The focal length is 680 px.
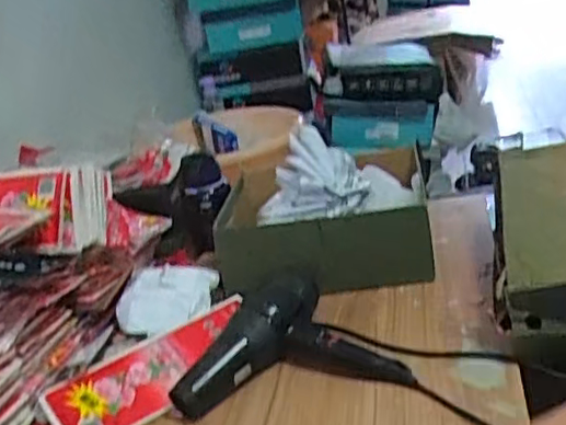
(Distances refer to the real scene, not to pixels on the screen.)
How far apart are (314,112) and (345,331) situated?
55.35 inches

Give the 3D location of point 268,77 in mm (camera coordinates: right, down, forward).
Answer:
(-46, -442, 2240)

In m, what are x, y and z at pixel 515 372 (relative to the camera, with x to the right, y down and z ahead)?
(0.269, 0.186, 0.775)

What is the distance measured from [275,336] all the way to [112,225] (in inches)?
14.24

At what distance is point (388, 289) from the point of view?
39.20 inches

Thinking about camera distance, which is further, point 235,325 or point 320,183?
point 320,183

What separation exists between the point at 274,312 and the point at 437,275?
273mm

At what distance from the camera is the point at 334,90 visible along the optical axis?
207.9 cm

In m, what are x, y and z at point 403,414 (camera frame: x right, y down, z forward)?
(0.140, 0.235, 0.783)

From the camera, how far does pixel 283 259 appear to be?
104.4 centimetres

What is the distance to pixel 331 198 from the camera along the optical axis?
3.173 feet

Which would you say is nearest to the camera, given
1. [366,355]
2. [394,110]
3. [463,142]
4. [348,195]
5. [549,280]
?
[549,280]

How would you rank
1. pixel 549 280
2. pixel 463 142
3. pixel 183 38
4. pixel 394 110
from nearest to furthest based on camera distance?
pixel 549 280, pixel 394 110, pixel 183 38, pixel 463 142

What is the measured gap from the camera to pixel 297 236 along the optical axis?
39.82 inches

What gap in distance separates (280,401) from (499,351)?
269mm

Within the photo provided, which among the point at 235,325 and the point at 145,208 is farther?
the point at 145,208

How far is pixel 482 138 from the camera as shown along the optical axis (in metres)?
2.807

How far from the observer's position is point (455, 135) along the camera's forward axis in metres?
2.524

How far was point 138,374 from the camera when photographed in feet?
2.932

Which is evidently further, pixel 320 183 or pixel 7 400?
pixel 320 183

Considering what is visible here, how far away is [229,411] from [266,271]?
28.4 centimetres

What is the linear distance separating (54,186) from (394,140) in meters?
1.302

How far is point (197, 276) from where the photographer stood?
103.6 cm
